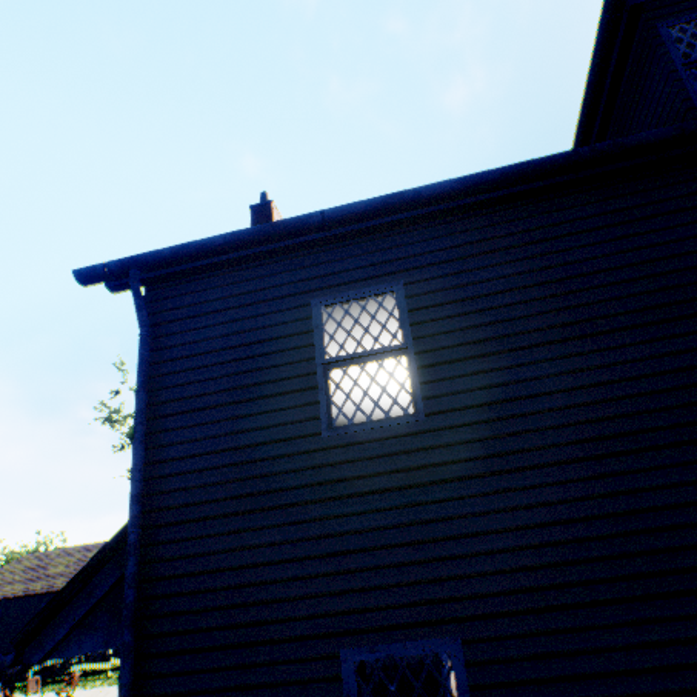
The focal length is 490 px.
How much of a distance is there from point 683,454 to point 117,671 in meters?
36.9

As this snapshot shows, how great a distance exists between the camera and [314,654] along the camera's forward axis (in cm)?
405

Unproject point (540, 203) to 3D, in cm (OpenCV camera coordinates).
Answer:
(209, -155, 538)

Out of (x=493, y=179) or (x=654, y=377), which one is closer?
(x=654, y=377)

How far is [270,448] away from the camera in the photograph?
16.3ft

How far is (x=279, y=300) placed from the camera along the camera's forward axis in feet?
18.7

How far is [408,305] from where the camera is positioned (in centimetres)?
527

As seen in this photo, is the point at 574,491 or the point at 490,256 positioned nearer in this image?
the point at 574,491

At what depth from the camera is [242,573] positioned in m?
4.51

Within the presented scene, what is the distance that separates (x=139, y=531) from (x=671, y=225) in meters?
6.14

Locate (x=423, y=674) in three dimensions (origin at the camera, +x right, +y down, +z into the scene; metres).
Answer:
(1.97, 8.55, 12.04)

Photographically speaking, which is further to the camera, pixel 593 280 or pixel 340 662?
pixel 593 280

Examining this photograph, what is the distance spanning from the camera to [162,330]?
234 inches

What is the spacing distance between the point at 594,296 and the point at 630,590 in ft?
8.88

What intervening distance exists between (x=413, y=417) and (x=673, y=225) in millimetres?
3265

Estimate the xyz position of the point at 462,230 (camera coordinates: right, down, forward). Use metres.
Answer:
(1.26, -1.29, 5.50)

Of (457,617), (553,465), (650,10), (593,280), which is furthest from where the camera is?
(650,10)

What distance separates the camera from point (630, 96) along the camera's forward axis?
7051mm

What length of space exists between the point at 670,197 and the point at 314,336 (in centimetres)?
395

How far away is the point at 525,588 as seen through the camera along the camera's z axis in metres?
3.86

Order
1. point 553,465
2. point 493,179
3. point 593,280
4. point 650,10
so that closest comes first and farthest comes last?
point 553,465 → point 593,280 → point 493,179 → point 650,10

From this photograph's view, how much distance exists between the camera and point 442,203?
5.41m

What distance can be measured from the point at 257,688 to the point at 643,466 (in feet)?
12.7
